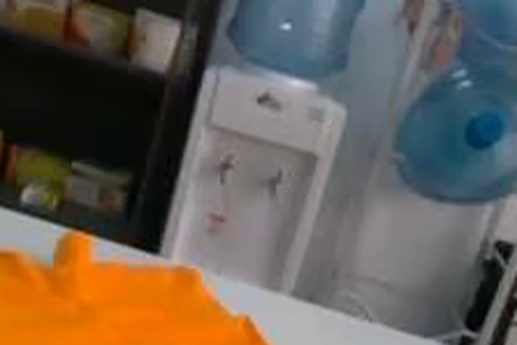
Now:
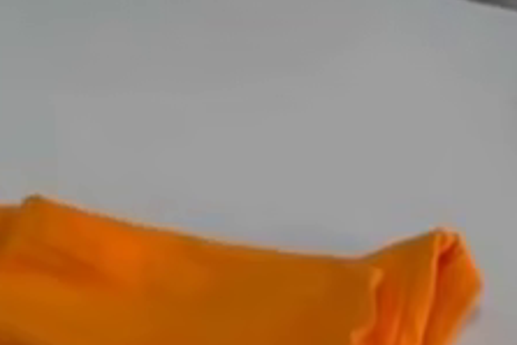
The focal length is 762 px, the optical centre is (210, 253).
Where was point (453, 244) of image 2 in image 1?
out of view
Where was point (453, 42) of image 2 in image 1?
[274, 330]
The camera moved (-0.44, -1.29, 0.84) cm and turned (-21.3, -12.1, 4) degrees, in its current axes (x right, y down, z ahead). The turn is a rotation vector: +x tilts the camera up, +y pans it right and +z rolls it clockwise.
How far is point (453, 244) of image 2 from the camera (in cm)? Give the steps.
Match in image 1: out of view, so can't triangulate
Depth ≈ 32.7 cm
